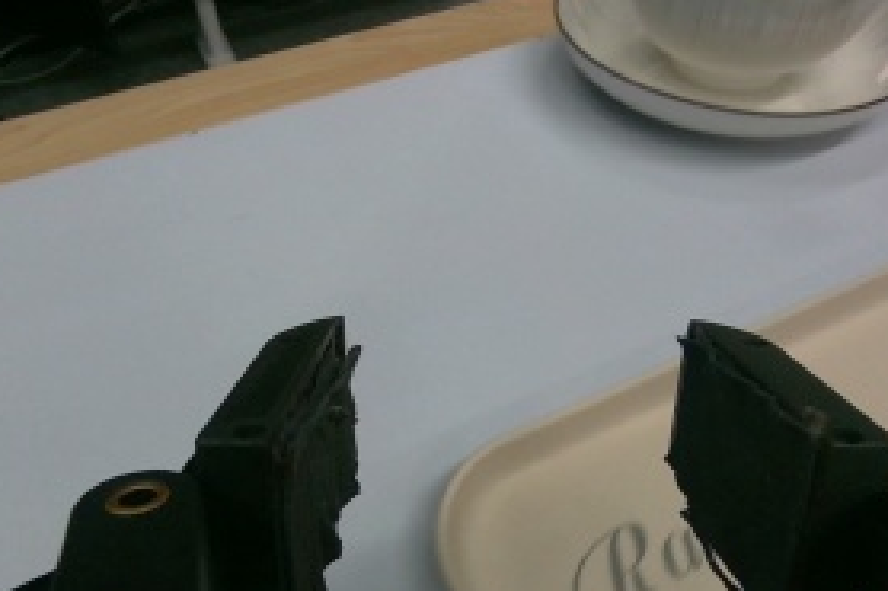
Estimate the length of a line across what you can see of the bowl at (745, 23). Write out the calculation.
True size ≈ 9.1 cm
Edge pixels: (643, 28), (860, 28)
Apparent size = 860 − 643 = 217 px
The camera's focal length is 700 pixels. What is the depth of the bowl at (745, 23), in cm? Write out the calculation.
Distance from the camera = focal length × true size ÷ apparent size = 700 × 9.1 ÷ 217 = 29.4 cm
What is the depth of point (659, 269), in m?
0.274
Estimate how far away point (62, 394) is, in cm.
24.2
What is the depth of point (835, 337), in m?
0.245
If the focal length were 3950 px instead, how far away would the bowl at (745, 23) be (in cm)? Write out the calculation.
Distance from the camera = focal length × true size ÷ apparent size = 3950 × 9.1 ÷ 217 = 165.6 cm
